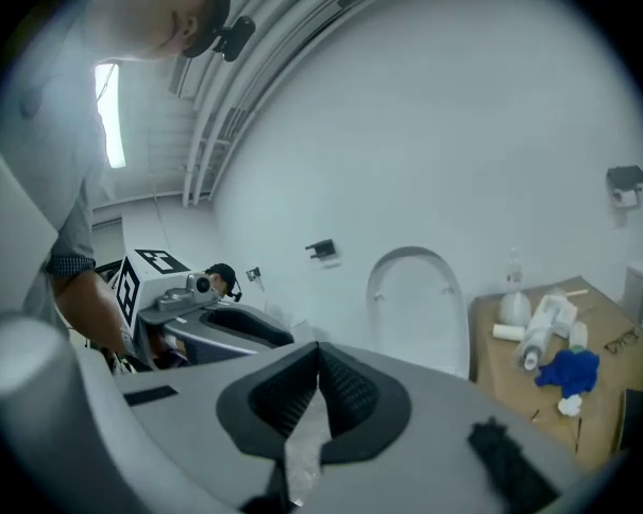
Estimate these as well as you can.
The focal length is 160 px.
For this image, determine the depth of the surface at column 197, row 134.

Along the camera's viewing axis, the surface at column 197, row 134 is 111.0 centimetres out.

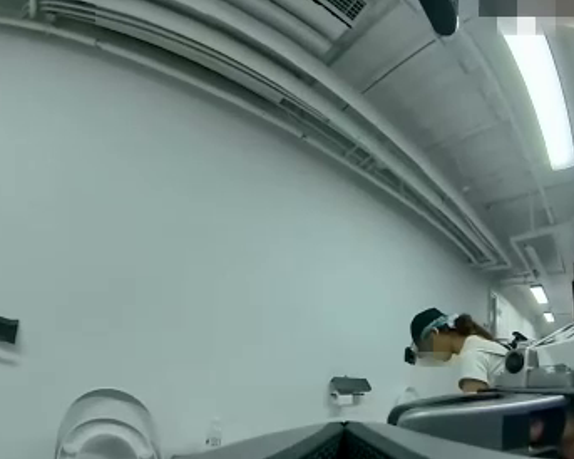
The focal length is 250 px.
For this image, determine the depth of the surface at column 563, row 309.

Along the camera's viewing axis, the surface at column 563, row 309 is 294.6 centimetres out.

